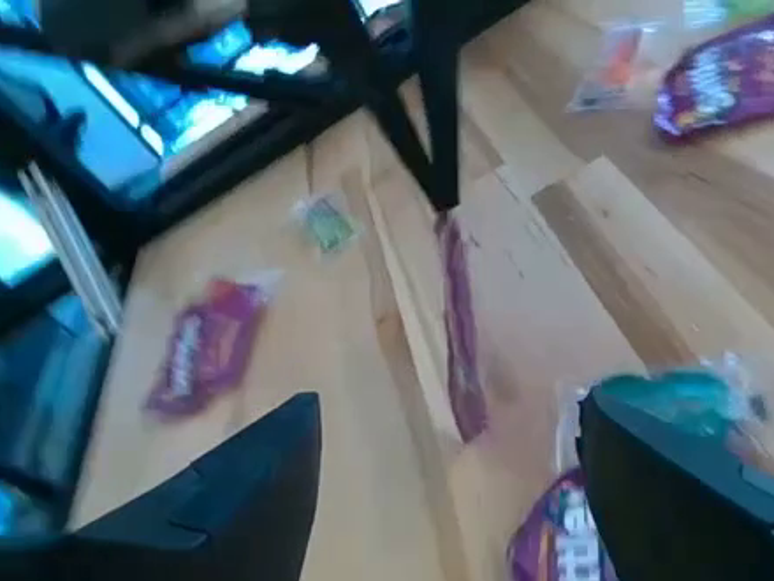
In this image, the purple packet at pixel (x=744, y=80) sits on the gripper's right.
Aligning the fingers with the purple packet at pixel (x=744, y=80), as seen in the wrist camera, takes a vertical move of 6.7 cm up.
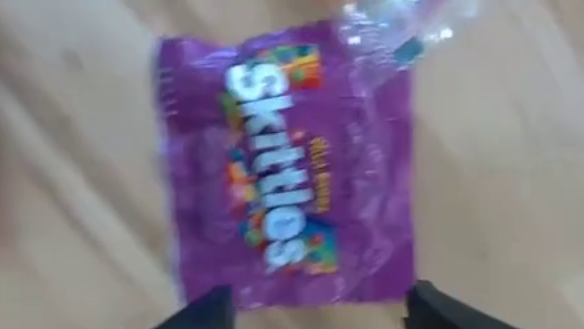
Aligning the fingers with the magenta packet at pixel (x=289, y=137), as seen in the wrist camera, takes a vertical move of 3.6 cm up.
